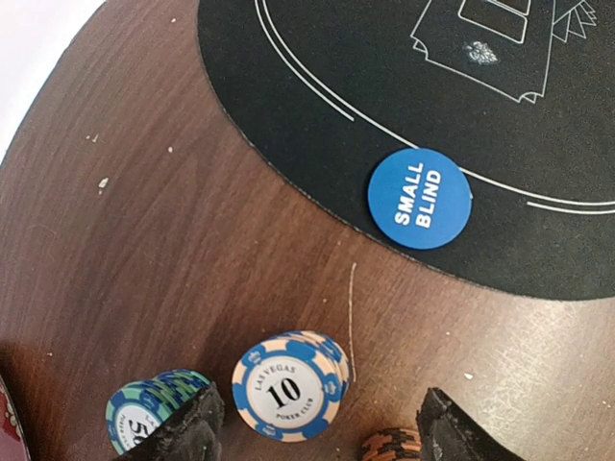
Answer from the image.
Out of the spot at <386, 379> and the spot at <188, 182>, which is closer in?
A: the spot at <386, 379> B: the spot at <188, 182>
-> A: the spot at <386, 379>
Tell me the distance between the camera and the spot at <426, 60>.
A: 15.8 cm B: 34.4 cm
-> A: 15.8 cm
How far is the spot at <57, 348> located from the spot at <426, 60>?
A: 7.6 cm B: 15.0 cm C: 29.8 cm
-> C: 29.8 cm
